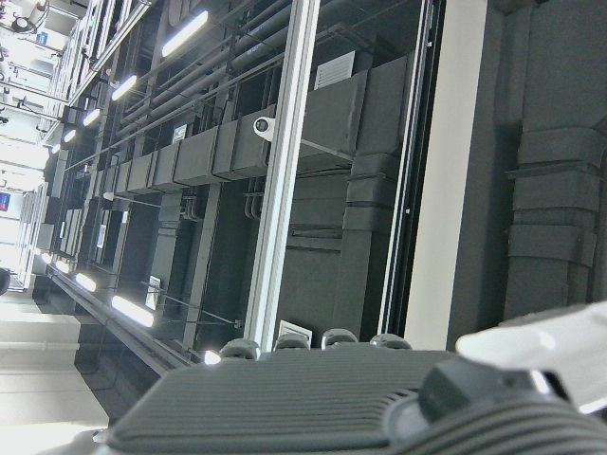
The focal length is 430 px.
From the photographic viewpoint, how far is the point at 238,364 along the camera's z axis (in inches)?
4.71

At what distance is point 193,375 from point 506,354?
77mm

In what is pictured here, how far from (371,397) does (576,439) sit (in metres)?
0.043

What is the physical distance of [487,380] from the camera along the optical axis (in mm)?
88

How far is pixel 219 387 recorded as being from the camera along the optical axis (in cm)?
10.8

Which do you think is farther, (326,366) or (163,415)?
(326,366)

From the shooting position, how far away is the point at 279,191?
37.61 inches

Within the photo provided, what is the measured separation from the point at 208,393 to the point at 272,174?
0.867 metres

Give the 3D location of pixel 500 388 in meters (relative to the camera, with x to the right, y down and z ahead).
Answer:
(0.039, 0.031, 0.085)

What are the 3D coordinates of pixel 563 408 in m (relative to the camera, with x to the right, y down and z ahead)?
(0.049, 0.033, 0.080)

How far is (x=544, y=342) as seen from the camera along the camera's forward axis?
0.095m

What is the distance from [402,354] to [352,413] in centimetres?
3.6

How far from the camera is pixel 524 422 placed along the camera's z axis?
0.078 meters

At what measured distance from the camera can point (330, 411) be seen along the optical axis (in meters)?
0.099

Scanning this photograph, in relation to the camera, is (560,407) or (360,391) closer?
(560,407)

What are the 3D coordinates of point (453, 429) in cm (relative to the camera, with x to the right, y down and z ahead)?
(2.8, 3.7, 8.0)

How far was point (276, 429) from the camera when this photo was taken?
0.306 ft

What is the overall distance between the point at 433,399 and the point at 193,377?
60 millimetres

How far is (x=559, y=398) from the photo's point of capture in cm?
8.5
